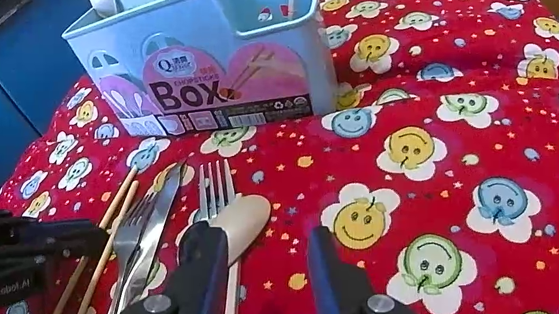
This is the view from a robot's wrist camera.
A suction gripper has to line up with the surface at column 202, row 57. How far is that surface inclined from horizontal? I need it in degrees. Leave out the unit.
89

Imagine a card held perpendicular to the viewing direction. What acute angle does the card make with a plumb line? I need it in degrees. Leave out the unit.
44

